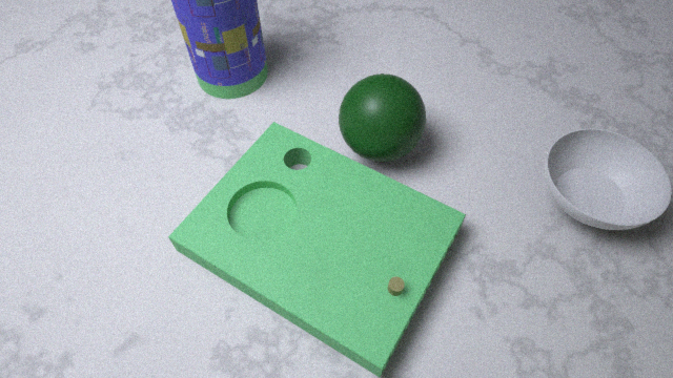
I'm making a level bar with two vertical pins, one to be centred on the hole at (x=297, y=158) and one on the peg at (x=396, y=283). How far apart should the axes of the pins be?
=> 5 inches
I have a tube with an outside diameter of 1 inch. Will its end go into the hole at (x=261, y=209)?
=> yes
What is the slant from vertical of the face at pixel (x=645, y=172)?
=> 27°
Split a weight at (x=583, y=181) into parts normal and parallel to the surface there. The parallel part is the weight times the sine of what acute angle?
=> 0°
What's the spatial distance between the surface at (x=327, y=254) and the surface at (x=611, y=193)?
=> 8 inches
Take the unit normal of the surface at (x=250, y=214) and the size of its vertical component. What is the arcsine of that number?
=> 90°
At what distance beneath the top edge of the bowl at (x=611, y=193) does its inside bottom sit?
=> 1 inch
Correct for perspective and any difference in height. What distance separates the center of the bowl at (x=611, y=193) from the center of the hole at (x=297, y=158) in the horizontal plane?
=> 8 inches
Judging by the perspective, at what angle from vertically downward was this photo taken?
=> 34°
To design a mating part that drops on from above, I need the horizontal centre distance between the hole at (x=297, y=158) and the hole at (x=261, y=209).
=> 2 inches
